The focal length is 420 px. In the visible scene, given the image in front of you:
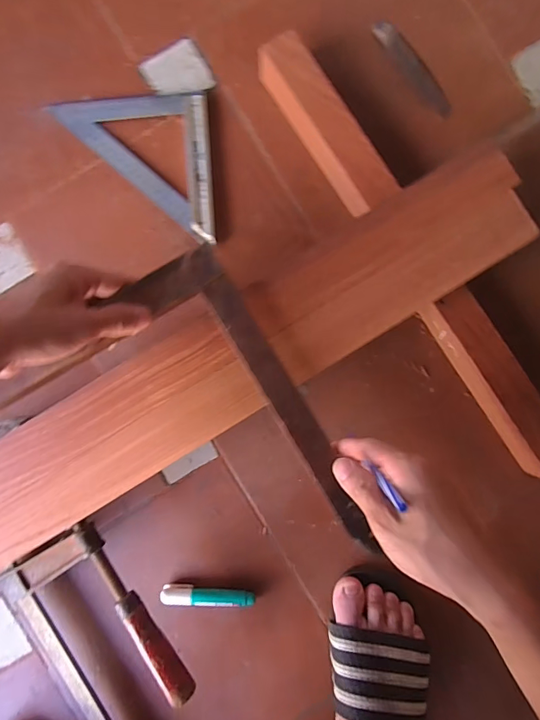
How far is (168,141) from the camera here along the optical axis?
493 millimetres

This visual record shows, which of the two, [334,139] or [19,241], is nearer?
[334,139]

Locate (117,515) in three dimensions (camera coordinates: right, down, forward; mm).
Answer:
(-178, 182, 486)

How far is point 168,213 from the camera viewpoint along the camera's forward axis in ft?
1.607

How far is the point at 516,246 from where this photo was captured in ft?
1.265

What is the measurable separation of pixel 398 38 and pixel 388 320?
1.192ft

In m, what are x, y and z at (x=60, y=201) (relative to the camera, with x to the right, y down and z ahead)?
(-0.250, -0.189, 0.495)

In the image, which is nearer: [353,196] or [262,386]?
[262,386]

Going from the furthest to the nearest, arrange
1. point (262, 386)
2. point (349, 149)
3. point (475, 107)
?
point (475, 107) > point (349, 149) > point (262, 386)

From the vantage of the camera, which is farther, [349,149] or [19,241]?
[19,241]

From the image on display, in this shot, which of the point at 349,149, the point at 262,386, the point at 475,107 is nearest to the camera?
the point at 262,386

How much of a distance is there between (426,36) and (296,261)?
34.8cm

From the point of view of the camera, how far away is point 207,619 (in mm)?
483

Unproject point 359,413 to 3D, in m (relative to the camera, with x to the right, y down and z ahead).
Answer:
(0.104, 0.062, 0.483)

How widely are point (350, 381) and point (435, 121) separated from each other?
0.323 meters

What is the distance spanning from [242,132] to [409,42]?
22.8 cm

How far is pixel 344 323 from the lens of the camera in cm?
39.0

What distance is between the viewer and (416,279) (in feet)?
1.280

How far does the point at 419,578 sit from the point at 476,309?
0.916 ft

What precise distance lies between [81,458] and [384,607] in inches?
14.12

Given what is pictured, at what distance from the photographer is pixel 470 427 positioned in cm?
49.1

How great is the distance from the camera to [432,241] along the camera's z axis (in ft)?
1.284

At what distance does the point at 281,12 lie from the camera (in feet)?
1.672
